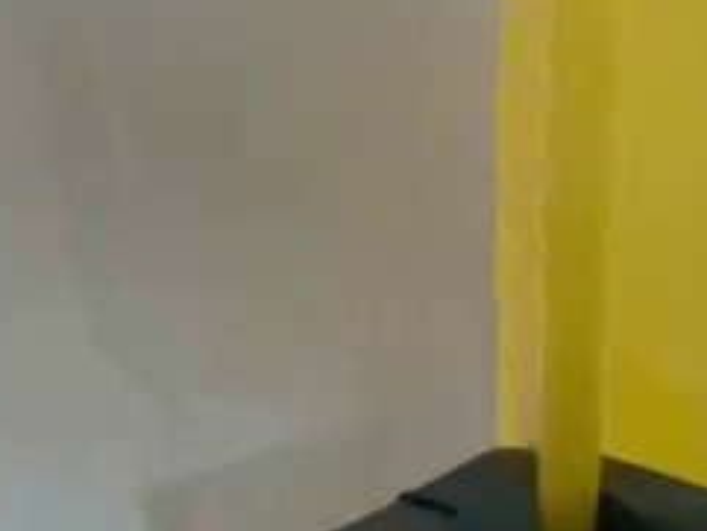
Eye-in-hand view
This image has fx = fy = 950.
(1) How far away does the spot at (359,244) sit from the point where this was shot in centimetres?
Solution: 18.7
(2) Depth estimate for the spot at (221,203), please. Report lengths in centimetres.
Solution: 17.5
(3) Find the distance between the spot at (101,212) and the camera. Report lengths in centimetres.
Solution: 16.8
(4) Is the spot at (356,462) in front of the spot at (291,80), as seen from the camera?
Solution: No
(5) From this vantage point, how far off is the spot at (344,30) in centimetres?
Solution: 17.4
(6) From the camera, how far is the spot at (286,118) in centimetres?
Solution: 17.5
